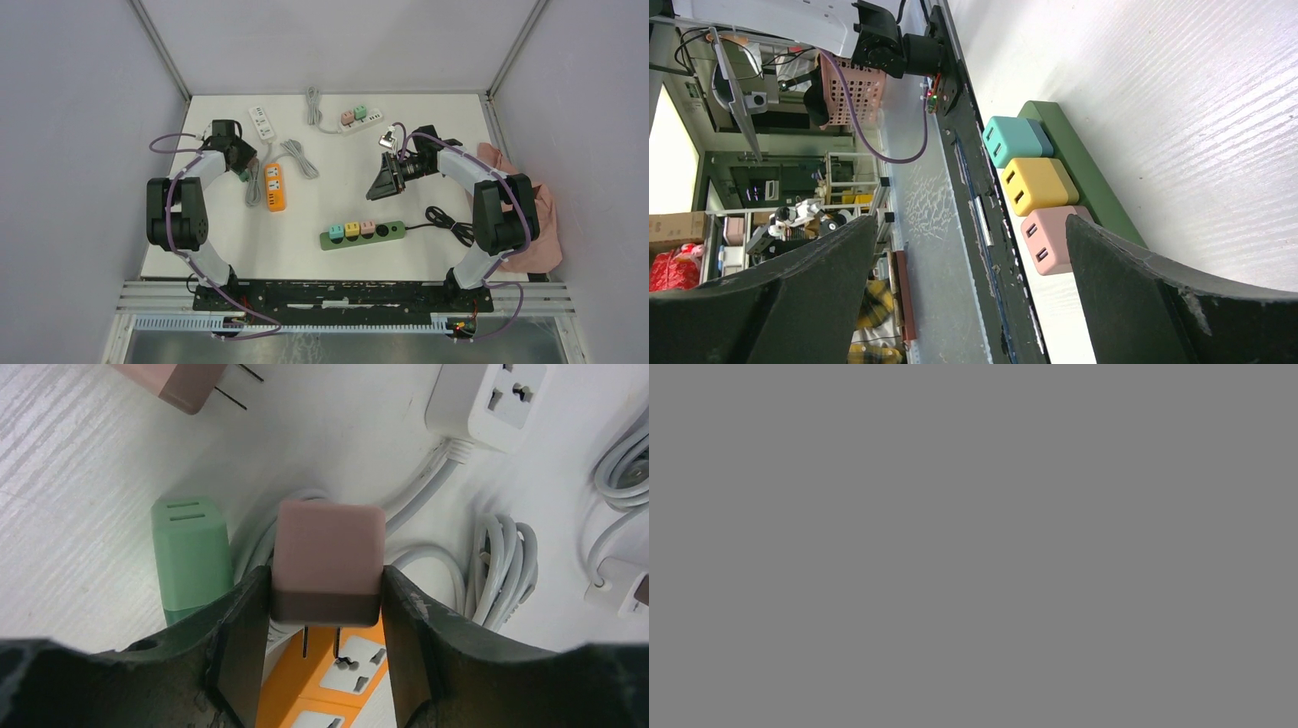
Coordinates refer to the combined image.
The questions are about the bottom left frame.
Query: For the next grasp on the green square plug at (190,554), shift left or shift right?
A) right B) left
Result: B
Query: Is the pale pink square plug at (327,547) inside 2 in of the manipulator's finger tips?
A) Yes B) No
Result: A
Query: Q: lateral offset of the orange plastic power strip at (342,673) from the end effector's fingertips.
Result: 0.3 in to the right.
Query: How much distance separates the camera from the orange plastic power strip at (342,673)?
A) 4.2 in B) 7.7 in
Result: B
